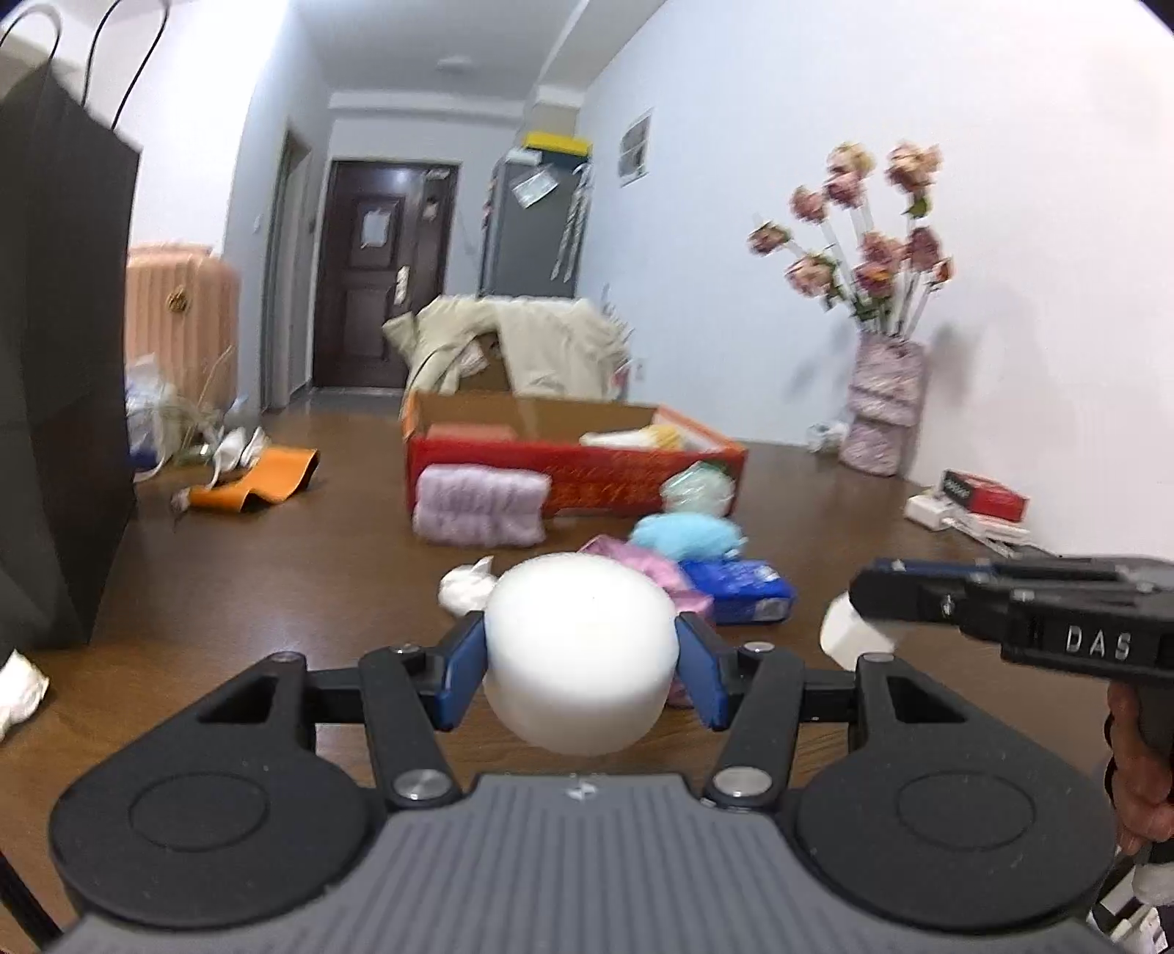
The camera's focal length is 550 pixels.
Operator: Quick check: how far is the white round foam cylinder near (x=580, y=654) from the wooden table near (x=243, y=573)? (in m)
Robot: 0.308 m
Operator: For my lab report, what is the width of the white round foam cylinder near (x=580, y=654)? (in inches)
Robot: 1.9 in
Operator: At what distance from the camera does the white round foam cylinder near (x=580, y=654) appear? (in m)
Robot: 0.127 m
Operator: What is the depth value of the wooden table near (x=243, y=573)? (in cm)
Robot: 32.4 cm
